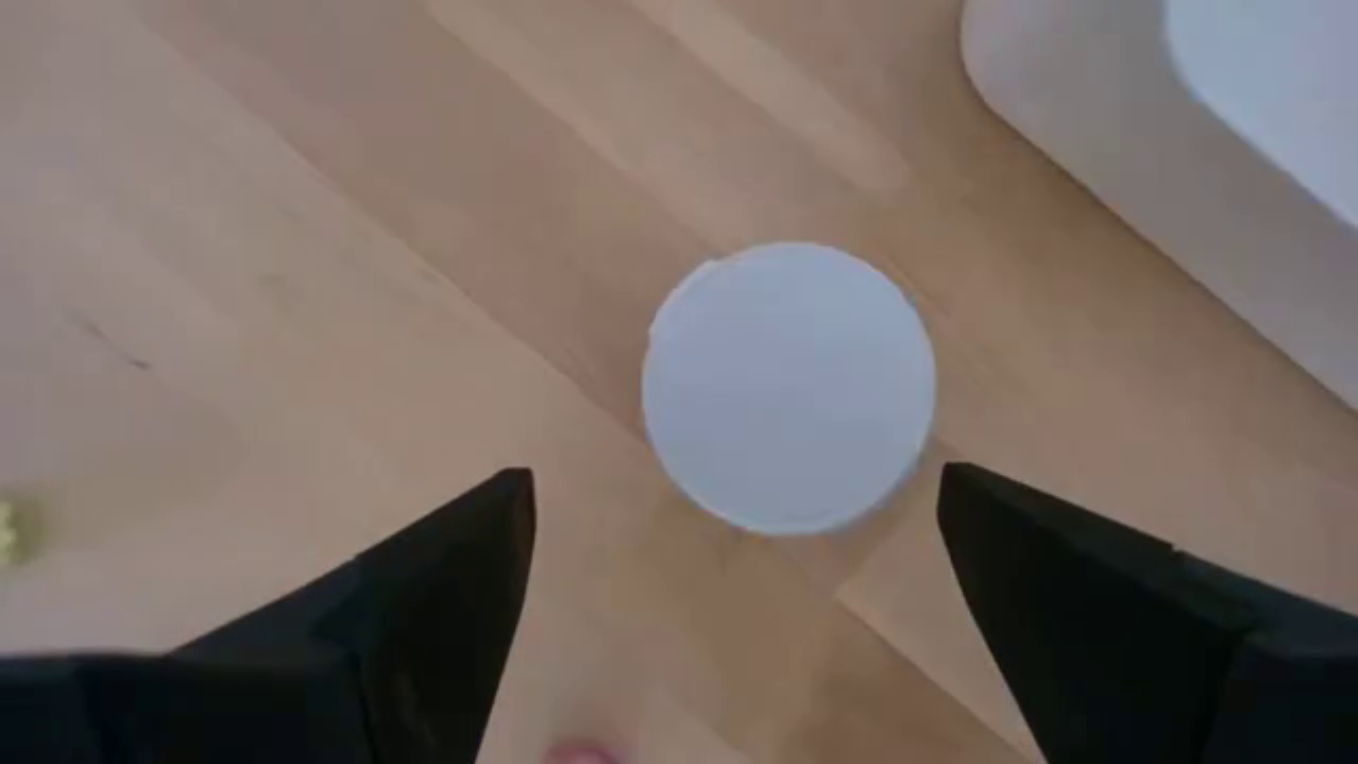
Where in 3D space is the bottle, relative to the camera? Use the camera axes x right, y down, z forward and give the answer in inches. (0.7, 0.0, 4.1)
